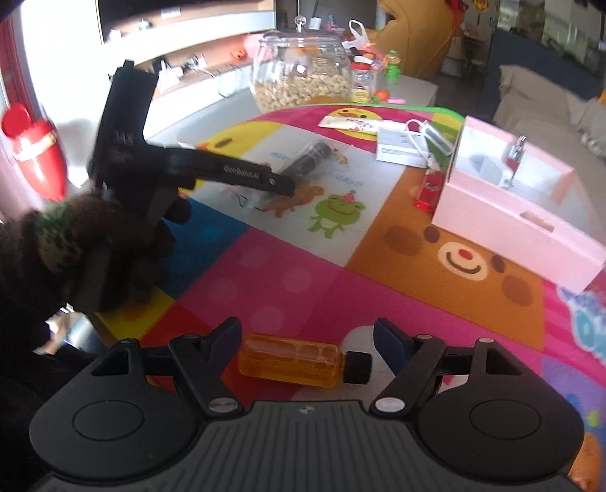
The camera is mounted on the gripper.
**Which lies at the greater depth: pixel <178, 257> or pixel <260, 169>?**
Pixel <178, 257> is the more distant one.

**Which is farther out, pixel <372, 168> or the spot at <358, 368>?**
The farther one is pixel <372, 168>.

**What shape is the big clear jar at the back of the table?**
The jar is rounded, with a wide body.

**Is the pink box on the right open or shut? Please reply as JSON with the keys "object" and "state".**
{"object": "pink box", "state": "open"}

**I want to know how far pixel <511, 75> is from the camera. I need it in millimetres.**
The depth is 1235 millimetres.

**quick q: pixel <218, 302> under 400 millimetres from the cam?**
yes

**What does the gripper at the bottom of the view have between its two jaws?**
A small amber bottle with a black cap is lying between its jaws.

